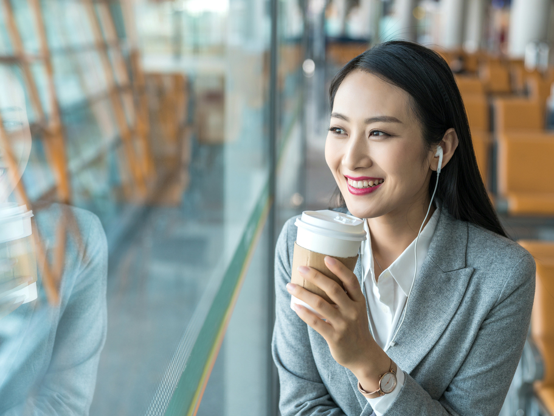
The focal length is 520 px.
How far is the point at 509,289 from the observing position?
1.08 m

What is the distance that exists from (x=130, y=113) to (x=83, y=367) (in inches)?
246

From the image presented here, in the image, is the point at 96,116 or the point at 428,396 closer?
the point at 428,396

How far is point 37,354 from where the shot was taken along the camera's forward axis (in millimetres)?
552

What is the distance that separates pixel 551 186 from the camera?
399 cm

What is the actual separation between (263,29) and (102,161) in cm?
446

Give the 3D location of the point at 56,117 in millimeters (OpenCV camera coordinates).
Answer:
(-2121, -865, 5035)

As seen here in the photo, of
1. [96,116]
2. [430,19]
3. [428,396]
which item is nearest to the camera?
[428,396]

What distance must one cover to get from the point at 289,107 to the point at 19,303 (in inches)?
151

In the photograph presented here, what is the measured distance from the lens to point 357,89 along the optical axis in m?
1.03

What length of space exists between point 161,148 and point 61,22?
1524 millimetres

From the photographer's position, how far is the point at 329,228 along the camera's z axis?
2.49 feet

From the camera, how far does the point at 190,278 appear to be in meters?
2.10

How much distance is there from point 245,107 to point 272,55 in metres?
0.27

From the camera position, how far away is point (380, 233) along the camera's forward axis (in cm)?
121

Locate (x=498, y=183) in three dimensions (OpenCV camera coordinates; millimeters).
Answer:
(1706, -187, 4034)

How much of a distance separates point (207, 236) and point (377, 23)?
768cm

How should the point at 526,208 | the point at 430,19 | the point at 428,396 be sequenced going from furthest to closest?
the point at 430,19 → the point at 526,208 → the point at 428,396

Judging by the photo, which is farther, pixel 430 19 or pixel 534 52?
pixel 430 19

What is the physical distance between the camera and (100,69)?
5899mm

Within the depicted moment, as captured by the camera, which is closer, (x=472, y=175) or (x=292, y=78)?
(x=472, y=175)

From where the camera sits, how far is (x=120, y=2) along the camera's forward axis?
570 cm

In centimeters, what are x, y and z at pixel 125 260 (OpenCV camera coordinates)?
(-115, 40, 398)
